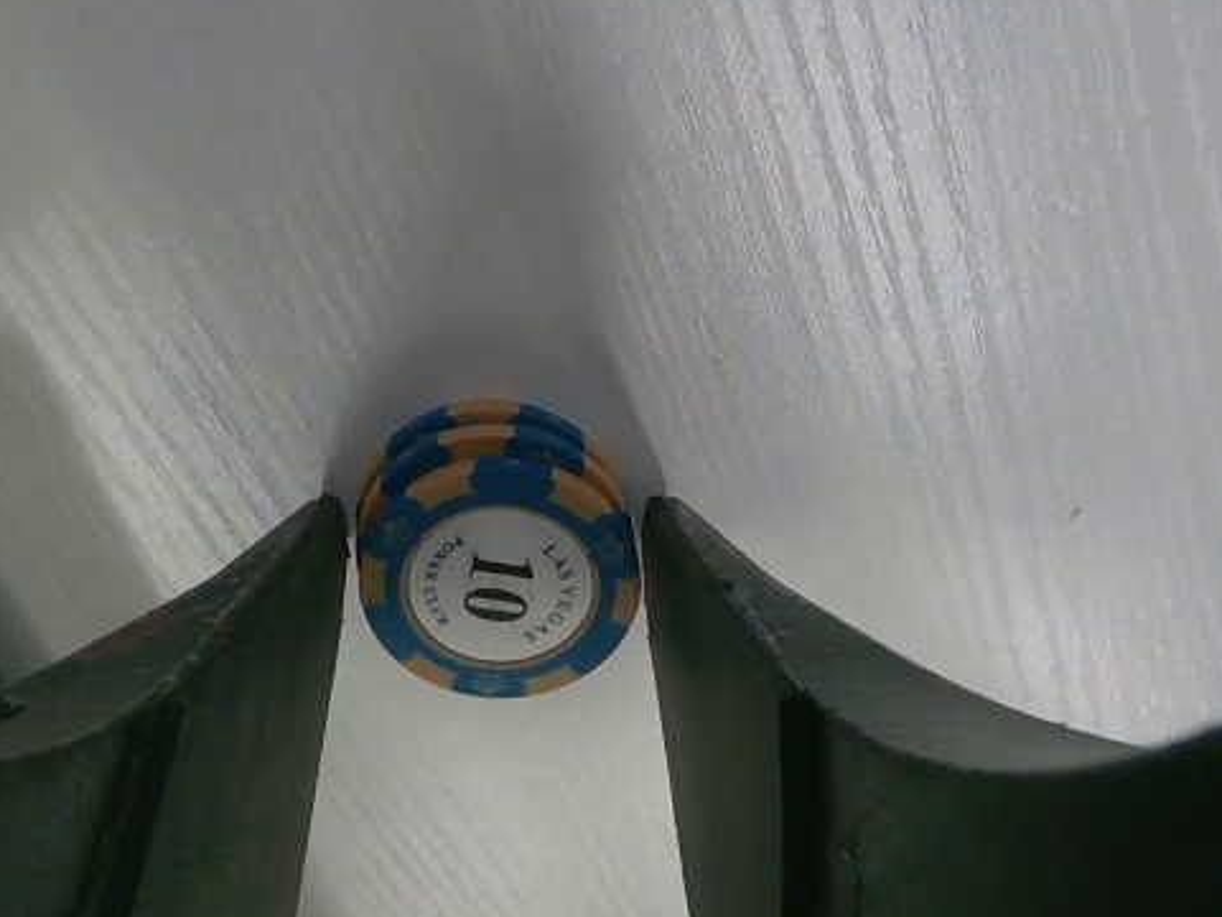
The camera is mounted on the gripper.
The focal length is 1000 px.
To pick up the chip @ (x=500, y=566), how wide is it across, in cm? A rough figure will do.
roughly 4 centimetres
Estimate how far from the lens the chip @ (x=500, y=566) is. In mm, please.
roughly 137 millimetres
